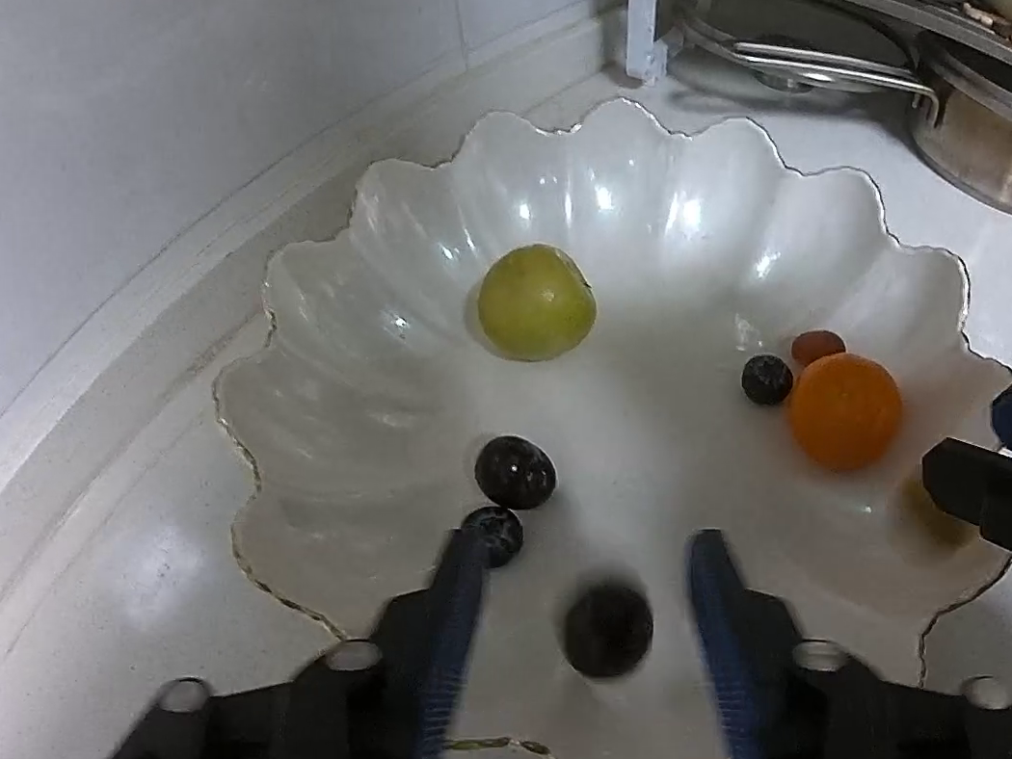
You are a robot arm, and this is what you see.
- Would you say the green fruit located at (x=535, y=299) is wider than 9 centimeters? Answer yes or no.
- no
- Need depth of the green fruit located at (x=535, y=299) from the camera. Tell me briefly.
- About 22.5 centimeters from the camera.
